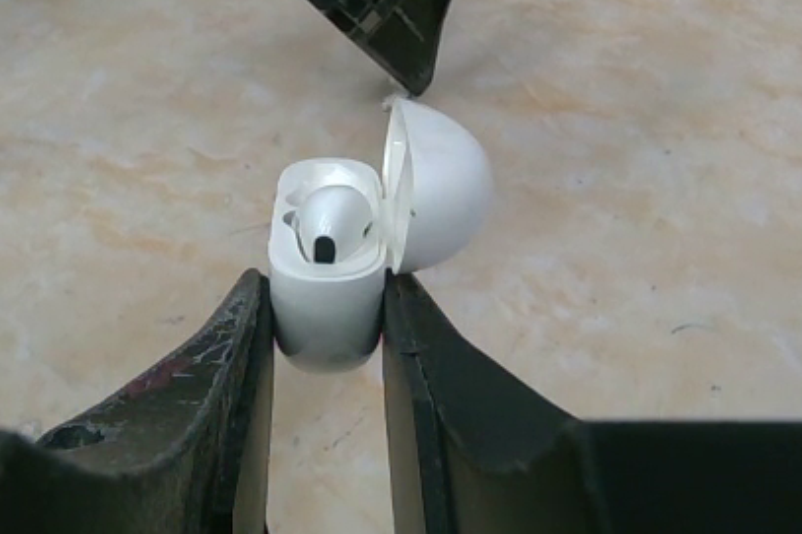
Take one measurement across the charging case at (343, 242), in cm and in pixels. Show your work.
Physical span ~ 4.6 cm
Edge pixels: (275, 321), (451, 121)
Span in pixels = sqrt((451 - 275)**2 + (321 - 121)**2) = 266 px
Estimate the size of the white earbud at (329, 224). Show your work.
Physical span ~ 1.3 cm
Edge pixels: (294, 224), (371, 224)
Span in pixels = 371 - 294 = 77 px
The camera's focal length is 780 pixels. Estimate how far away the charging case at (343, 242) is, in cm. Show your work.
Distance = focal length * physical span / span in pixels = 780 * 4.6 / 266 = 13.5 cm
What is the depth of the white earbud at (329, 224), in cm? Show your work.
Distance = focal length * physical span / span in pixels = 780 * 1.3 / 77 = 13.2 cm
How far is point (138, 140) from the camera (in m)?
0.39
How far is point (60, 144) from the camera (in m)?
0.38
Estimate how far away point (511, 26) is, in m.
0.47
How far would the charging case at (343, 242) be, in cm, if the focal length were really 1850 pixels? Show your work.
Distance = focal length * physical span / span in pixels = 1850 * 4.6 / 266 = 32.0 cm
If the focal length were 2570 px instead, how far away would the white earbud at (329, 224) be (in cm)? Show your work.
Distance = focal length * physical span / span in pixels = 2570 * 1.3 / 77 = 43.4 cm
